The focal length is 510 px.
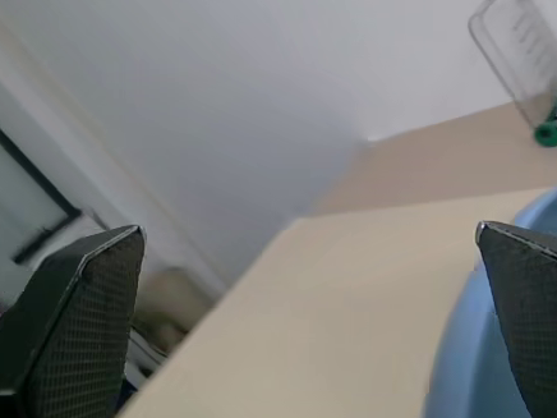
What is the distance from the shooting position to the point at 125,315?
8.8cm

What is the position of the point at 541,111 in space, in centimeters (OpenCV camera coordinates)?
(30.1, -11.2, 58.2)

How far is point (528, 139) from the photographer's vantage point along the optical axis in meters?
0.584

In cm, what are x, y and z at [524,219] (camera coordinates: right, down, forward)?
(7.0, 0.3, 14.5)

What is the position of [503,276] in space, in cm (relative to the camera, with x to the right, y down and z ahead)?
(4.2, 1.3, 9.6)

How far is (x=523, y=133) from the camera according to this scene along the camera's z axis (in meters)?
0.602

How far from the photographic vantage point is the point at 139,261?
0.098 m

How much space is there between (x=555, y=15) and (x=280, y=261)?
47.0 centimetres

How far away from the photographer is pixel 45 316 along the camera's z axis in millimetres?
63

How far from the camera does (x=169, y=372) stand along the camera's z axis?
703 mm

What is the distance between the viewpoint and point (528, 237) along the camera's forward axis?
0.089 metres

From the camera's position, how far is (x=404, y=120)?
819 millimetres

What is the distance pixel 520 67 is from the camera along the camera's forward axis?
0.579m
